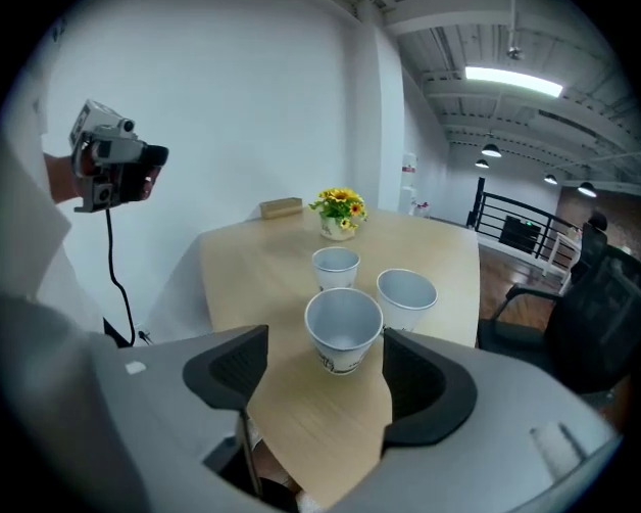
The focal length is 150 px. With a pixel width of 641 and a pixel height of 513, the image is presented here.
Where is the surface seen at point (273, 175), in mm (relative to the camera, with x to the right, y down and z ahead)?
(-283, -482, 833)

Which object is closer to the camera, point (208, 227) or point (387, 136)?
point (208, 227)

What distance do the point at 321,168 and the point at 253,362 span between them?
1.198m

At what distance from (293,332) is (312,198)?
1.027 metres

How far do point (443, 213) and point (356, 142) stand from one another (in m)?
4.220

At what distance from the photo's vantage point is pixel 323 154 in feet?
3.294

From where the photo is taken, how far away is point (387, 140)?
3.490 feet

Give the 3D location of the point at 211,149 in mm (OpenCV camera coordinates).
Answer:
(-529, -517, 568)

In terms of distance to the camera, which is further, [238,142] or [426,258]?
[238,142]

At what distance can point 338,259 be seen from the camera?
10.39 inches

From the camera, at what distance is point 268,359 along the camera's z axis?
175 mm

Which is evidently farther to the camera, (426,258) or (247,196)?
(247,196)

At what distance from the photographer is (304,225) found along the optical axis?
2.209ft

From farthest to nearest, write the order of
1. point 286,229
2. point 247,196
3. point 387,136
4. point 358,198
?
point 387,136 → point 247,196 → point 286,229 → point 358,198

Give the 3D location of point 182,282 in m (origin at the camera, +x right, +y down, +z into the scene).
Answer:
(-0.750, 0.142, 0.668)

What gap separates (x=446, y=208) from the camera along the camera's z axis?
3627 millimetres

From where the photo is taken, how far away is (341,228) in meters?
0.480

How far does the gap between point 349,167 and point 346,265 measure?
1261 mm

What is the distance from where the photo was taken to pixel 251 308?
0.255 meters

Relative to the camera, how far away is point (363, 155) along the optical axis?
1170 mm

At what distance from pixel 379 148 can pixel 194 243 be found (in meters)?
1.442

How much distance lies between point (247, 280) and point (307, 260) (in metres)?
0.157

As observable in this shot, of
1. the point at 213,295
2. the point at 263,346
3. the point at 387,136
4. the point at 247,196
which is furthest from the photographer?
the point at 387,136
